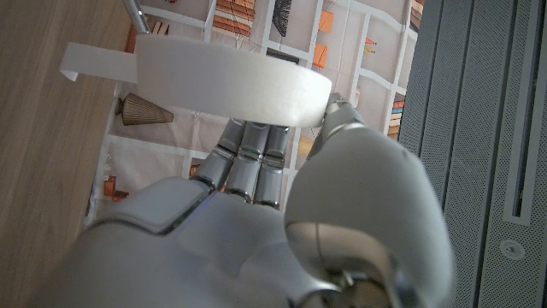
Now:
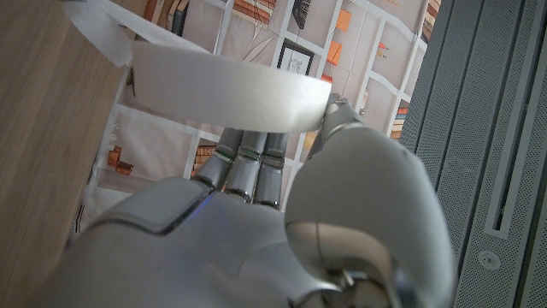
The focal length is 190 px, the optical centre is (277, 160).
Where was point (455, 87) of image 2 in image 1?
[456, 71]
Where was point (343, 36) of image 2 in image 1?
[327, 37]
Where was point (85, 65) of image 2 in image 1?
[70, 103]
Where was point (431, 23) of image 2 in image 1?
[419, 11]
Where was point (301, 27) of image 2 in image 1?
[283, 35]
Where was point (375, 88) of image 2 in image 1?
[367, 85]
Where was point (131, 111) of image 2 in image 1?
[122, 140]
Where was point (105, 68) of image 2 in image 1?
[91, 103]
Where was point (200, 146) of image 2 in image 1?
[193, 166]
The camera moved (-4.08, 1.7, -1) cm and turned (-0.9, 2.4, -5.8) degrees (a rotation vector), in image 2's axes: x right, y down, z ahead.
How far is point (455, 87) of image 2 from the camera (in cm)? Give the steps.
Match in image 1: (456, 71)
Lens distortion: small, but non-square pixels can throw off triangulation
Depth ~ 125.0 cm
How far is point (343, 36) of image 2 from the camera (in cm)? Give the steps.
Match in image 1: (327, 37)
Lens distortion: small, but non-square pixels can throw off triangulation
Depth ~ 58.9 cm
